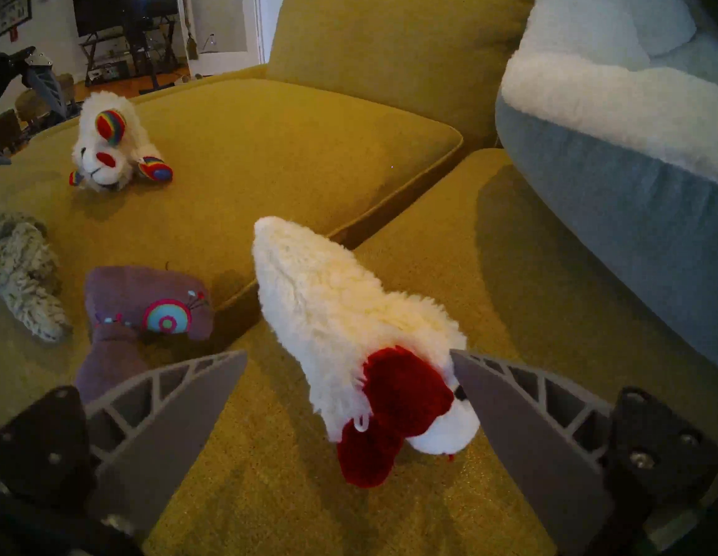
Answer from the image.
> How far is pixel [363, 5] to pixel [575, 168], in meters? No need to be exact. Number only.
0.59
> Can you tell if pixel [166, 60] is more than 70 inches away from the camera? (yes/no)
yes
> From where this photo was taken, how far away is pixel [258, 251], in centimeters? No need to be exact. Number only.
17
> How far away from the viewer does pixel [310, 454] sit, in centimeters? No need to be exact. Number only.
14
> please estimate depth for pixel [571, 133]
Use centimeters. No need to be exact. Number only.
14
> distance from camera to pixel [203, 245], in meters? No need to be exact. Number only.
0.24
